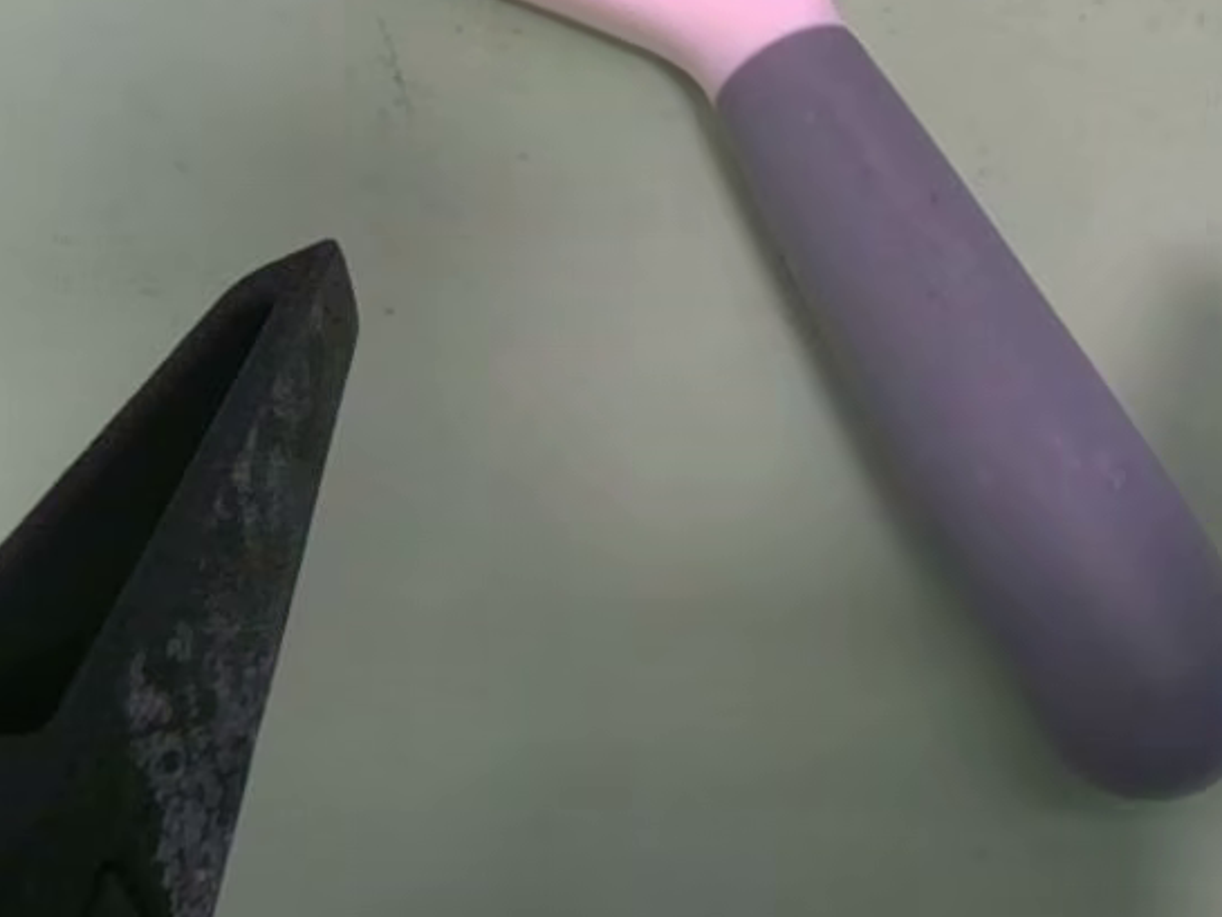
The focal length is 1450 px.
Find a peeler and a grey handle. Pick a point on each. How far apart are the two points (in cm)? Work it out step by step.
Peeler: at (1019, 462), depth: about 13.9 cm
Grey handle: at (1099, 586), depth: about 13.5 cm
Offset in the image plane: about 1.3 cm
Depth offset = 13.9 - 13.5 = 0.4 cm
Distance = sqrt(offset in the image plane^2 + depth offset^2) = sqrt(1.3^2 + 0.4^2) = 1.4 cm
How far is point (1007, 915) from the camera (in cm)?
14.7
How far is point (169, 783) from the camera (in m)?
0.083
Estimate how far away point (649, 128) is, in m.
0.169
